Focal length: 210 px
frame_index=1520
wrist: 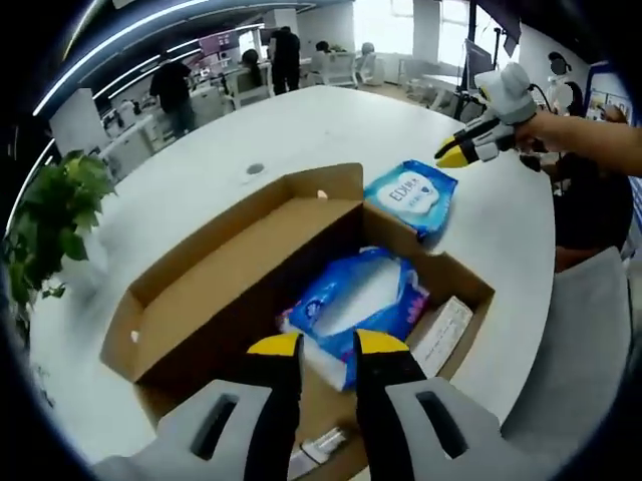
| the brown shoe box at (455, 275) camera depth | 158 millimetres |
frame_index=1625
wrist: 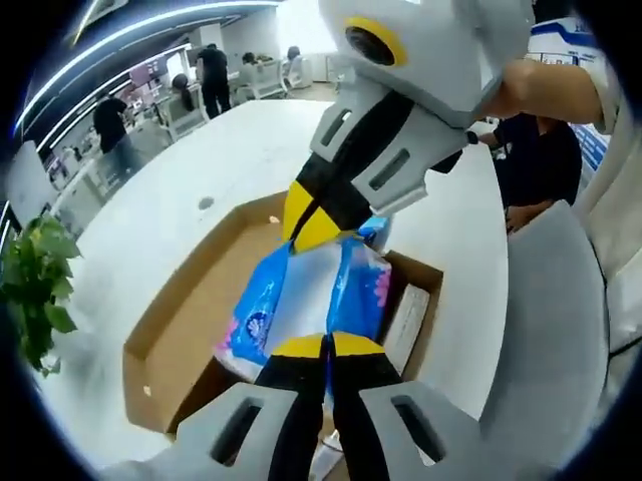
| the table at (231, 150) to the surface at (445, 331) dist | 664 millimetres |
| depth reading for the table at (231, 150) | 542 millimetres |
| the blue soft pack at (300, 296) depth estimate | 138 millimetres |
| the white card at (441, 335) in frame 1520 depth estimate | 141 millimetres |
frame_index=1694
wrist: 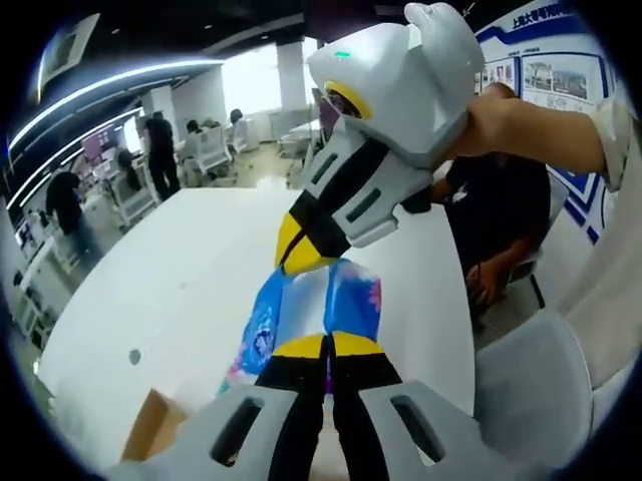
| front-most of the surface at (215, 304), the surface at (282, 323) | the surface at (282, 323) |
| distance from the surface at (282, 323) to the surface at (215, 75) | 6026 millimetres |
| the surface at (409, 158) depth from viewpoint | 103 millimetres |
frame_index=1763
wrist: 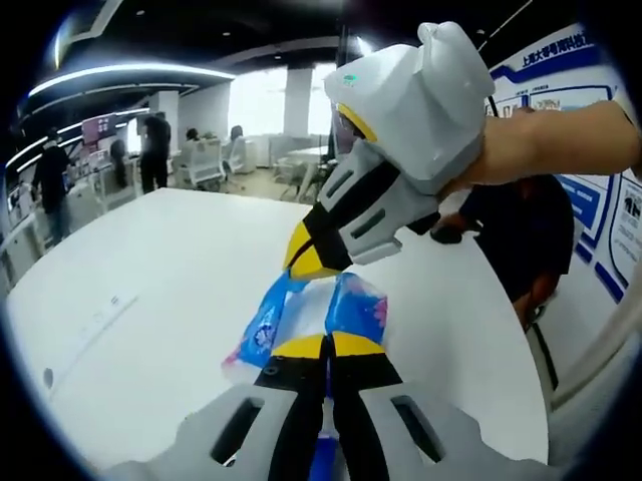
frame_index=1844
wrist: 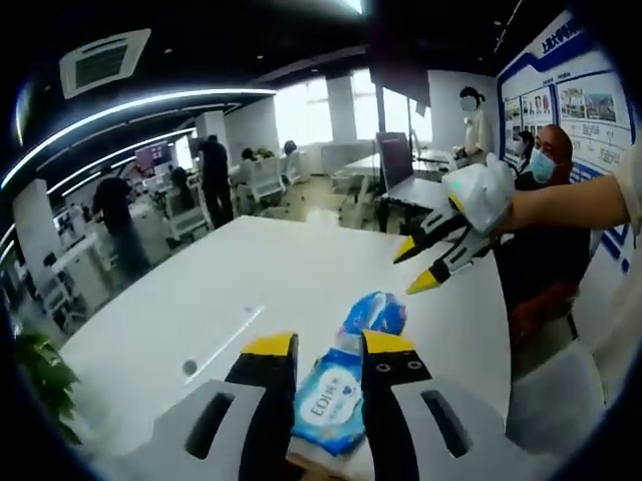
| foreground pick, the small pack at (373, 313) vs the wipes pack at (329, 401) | the wipes pack |
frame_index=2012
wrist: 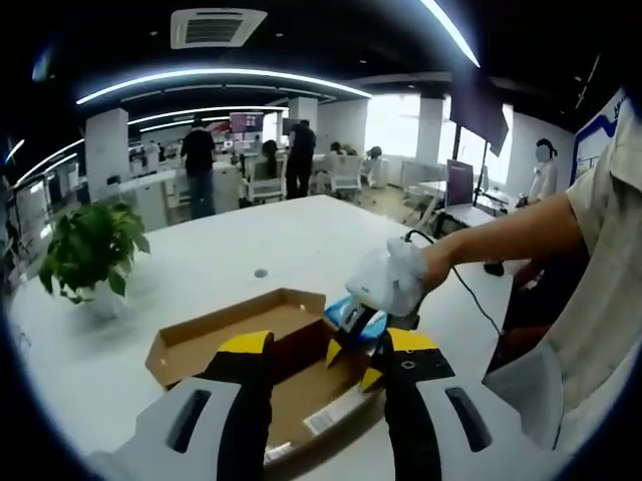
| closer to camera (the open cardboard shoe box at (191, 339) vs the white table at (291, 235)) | the open cardboard shoe box |
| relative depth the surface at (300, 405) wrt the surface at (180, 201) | -2149 millimetres |
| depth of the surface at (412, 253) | 186 millimetres |
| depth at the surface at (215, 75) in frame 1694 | 3519 millimetres |
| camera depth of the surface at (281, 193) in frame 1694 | 718 millimetres |
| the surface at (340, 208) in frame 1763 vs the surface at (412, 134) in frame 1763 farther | the surface at (340, 208) in frame 1763 |
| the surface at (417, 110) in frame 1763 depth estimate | 70 millimetres |
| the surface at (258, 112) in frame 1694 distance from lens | 4085 millimetres |
